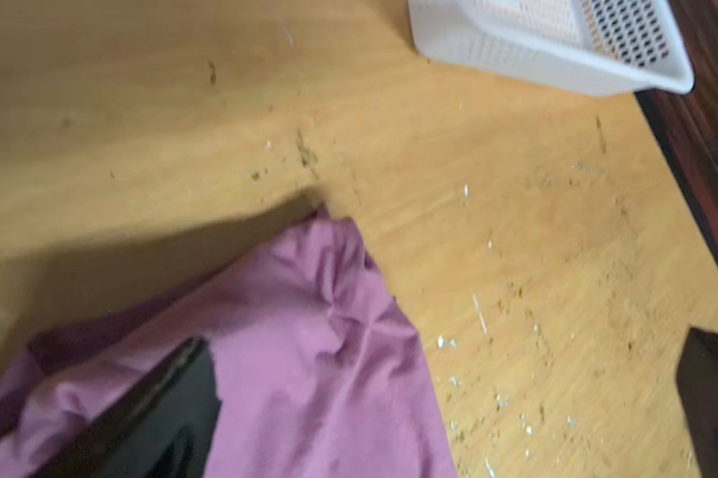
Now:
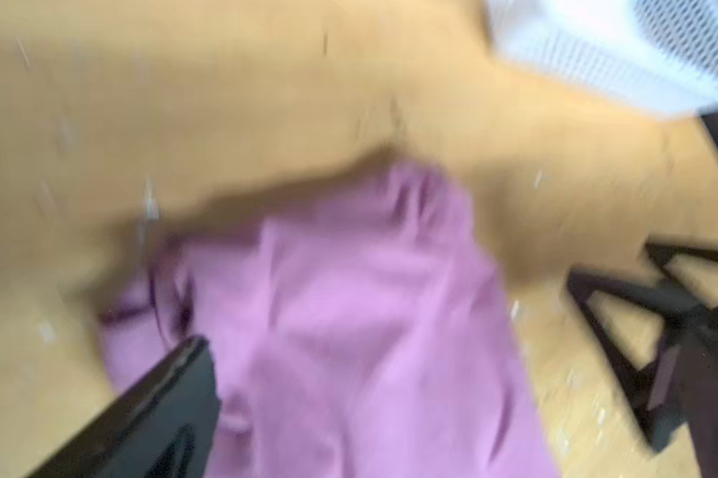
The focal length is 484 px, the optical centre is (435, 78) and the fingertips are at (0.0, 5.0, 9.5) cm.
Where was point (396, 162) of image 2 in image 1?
[301, 227]
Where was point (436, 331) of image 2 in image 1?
[350, 406]
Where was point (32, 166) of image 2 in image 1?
out of view
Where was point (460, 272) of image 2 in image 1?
[375, 336]
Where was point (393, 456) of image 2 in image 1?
out of view
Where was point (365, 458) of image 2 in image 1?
out of view
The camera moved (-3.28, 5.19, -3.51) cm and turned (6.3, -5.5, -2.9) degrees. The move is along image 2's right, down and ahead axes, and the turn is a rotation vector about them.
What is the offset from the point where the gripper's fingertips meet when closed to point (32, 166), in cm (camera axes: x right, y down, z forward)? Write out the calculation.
Match in image 1: out of view, so can't triangulate
Depth ≈ 22.6 cm
Right of the camera ≈ -18.9 cm
Down from the camera ≈ 3.8 cm
From the fingertips = (right, down, depth) - fingertips = (-18.9, 3.8, 22.6) - (0.0, 5.0, 9.5) = (-18.9, -1.2, 13.1) cm
Between the fingers? no
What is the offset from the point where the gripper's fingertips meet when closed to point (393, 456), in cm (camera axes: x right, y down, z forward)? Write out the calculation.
Match in image 1: out of view, so can't triangulate
Depth ≈ 24.7 cm
Right of the camera ≈ -2.2 cm
Down from the camera ≈ 18.1 cm
From the fingertips = (right, down, depth) - fingertips = (-2.2, 18.1, 24.7) - (0.0, 5.0, 9.5) = (-2.2, 13.1, 15.2) cm
Between the fingers? no
